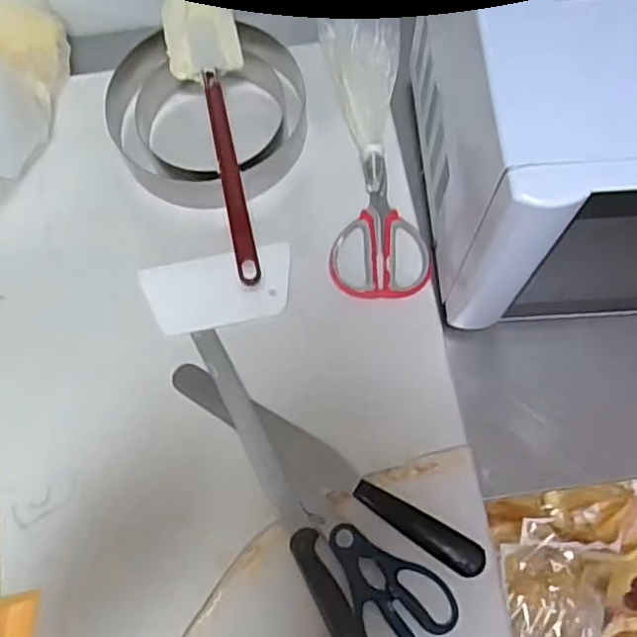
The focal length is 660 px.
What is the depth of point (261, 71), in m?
0.691
